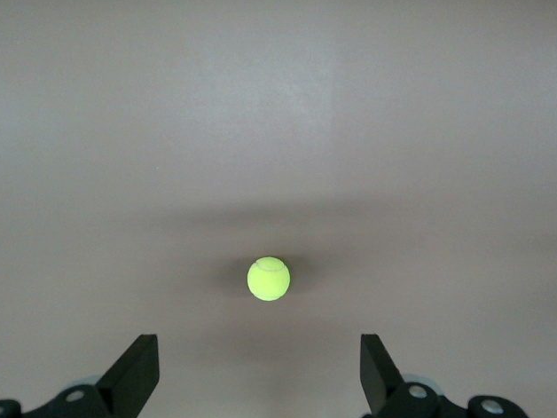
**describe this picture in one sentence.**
a yellow-green tennis ball sits on a plain grey surface, with two black gripper fingers reaching in from the bottom corners.

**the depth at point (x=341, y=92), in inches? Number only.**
19.1

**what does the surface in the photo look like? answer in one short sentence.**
it's a plain, smooth grey surface with some soft shadows on it.

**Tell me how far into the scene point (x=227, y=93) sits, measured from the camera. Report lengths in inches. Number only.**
19.1

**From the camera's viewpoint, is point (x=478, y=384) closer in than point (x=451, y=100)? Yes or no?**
No.

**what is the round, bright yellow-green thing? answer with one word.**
ball

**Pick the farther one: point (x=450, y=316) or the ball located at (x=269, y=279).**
point (x=450, y=316)

